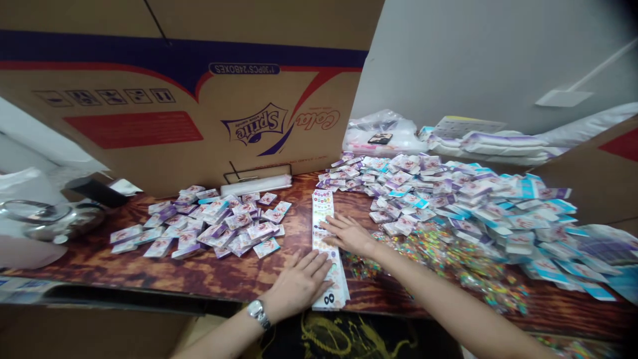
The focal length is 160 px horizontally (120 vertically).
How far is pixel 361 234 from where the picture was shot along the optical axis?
35.0cm

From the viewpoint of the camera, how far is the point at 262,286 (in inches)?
13.47

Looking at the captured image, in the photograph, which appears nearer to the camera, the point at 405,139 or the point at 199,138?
the point at 199,138

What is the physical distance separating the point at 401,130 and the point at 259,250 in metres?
0.84

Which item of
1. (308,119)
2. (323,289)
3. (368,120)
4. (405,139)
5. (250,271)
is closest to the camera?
(323,289)

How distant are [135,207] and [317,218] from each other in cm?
62.7

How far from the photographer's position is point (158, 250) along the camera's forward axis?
374 mm

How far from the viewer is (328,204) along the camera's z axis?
19.42 inches

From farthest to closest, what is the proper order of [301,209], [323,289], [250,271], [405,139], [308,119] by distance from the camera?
[405,139]
[301,209]
[308,119]
[250,271]
[323,289]

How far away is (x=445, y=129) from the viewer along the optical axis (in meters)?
0.68

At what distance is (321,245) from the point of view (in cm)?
38.5

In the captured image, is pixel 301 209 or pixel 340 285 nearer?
pixel 340 285

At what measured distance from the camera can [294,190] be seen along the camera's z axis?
23.42 inches

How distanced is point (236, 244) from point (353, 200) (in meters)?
0.41

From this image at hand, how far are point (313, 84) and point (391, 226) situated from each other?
1.824 ft

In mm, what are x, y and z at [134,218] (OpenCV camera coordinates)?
(-594, 165, 460)

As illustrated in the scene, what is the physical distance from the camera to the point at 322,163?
0.66 meters

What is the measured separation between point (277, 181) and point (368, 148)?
41.5cm

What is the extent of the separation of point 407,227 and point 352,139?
18.59 inches

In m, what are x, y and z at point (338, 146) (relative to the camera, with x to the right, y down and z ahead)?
(0.076, -0.170, 0.623)

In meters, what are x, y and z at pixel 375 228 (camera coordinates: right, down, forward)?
(0.172, 0.201, 0.497)

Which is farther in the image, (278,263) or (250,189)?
(250,189)

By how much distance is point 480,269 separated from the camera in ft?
1.35
